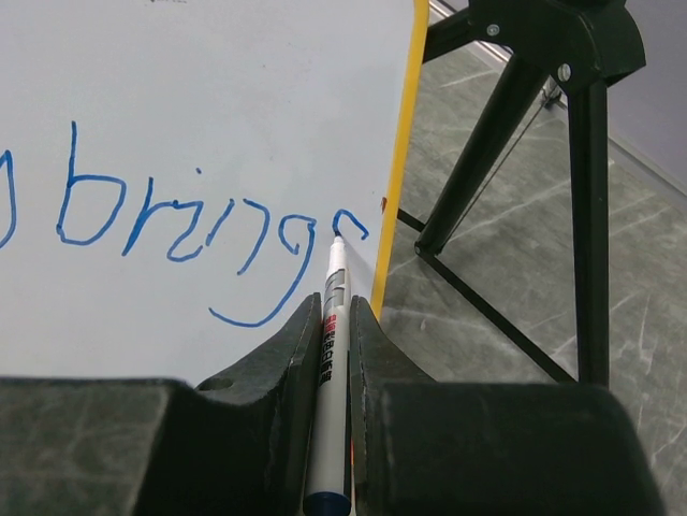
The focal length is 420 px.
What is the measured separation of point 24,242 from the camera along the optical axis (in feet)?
0.690

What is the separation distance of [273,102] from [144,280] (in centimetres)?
11.2

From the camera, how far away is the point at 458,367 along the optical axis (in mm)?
313

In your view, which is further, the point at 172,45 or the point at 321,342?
the point at 172,45

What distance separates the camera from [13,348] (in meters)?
0.233

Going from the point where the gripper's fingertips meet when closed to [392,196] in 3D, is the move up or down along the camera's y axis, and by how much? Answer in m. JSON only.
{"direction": "up", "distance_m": 0.046}

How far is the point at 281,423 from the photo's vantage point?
7.0 cm

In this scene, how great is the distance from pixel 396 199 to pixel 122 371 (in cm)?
18.0

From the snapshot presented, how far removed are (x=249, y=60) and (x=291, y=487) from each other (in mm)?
162

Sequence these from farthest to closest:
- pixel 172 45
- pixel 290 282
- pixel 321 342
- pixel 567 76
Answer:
1. pixel 290 282
2. pixel 172 45
3. pixel 567 76
4. pixel 321 342

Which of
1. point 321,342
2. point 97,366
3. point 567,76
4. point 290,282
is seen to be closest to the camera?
point 321,342

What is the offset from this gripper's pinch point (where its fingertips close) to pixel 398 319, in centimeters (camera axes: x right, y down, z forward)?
(4.1, 3.0, 17.6)

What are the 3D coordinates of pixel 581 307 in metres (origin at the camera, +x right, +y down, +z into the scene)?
(0.103, 0.023, 0.188)

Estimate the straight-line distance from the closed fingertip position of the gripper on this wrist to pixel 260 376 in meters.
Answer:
0.069

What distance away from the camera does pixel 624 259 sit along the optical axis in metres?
0.359

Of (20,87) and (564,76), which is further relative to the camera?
(20,87)

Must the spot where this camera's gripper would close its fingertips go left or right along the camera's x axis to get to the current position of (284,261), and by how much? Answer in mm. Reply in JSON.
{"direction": "left", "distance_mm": 28}

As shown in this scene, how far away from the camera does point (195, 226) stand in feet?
0.669

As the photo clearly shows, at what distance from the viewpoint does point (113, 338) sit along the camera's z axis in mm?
228

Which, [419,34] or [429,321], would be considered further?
[429,321]

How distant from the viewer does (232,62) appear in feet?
0.579

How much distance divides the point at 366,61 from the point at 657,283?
32.5cm

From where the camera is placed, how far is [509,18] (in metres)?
0.154

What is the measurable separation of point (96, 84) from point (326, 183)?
109 millimetres

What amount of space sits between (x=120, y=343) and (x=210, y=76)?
15.0cm

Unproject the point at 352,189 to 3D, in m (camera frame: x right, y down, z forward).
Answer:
(0.000, -0.030, 0.194)

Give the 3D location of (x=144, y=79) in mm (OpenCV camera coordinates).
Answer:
(-90, -76, 180)
